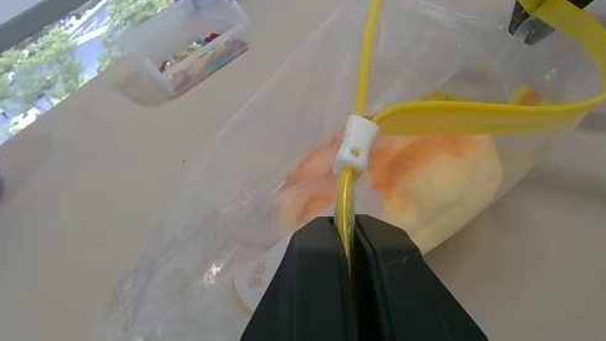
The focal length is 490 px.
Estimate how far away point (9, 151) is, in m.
0.515
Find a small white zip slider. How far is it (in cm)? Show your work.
Pixel: (361, 131)
Endpoints: (350, 166), (364, 118)
Apparent size = sqrt((364 - 350)^2 + (166 - 118)^2) = 50 px
Actual size: about 1.0 cm
Distance = focal length * actual size / apparent size = 490 * 1.0 / 50 = 9.8 cm
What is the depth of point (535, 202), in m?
0.202
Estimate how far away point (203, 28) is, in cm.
54.4
